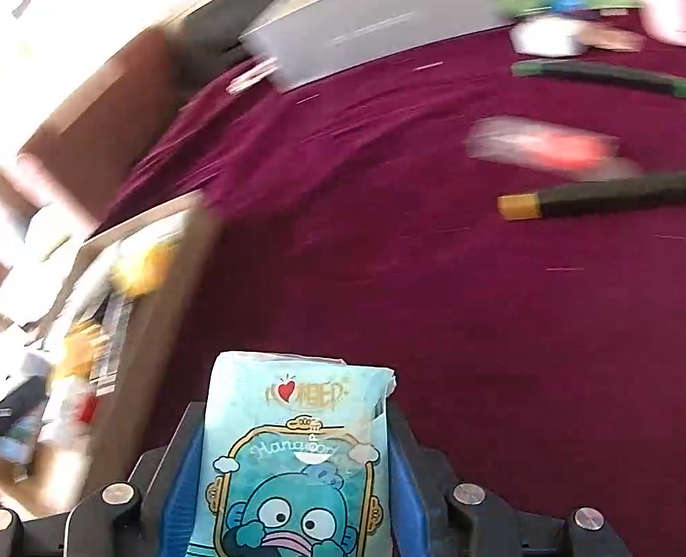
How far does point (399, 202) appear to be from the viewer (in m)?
0.29

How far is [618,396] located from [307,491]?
143mm

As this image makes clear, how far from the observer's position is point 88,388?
280 millimetres

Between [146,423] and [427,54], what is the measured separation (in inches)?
17.28

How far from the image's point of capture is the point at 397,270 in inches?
9.95

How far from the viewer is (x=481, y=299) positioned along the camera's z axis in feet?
0.70

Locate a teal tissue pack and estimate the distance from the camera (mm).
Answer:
(288, 489), 92 mm

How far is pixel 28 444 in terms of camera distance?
0.634 feet

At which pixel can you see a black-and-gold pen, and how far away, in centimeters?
(626, 196), 19.7 centimeters

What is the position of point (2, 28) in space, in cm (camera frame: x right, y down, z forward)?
(-188.3, -153.5, 150.7)

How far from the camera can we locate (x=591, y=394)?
15.8 cm

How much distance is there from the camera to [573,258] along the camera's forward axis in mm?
202

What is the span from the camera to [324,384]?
0.361 ft

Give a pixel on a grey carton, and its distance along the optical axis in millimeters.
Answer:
(367, 26), 400 millimeters

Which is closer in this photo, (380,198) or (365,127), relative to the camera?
(380,198)

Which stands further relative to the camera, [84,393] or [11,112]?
[11,112]

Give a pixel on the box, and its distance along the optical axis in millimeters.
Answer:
[162,298], 288 millimeters

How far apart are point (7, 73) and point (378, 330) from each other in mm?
2917

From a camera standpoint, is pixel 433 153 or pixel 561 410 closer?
pixel 561 410

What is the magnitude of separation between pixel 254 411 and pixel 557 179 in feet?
0.75

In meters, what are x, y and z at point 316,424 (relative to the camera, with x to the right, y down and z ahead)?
(-0.006, 0.037, 0.103)
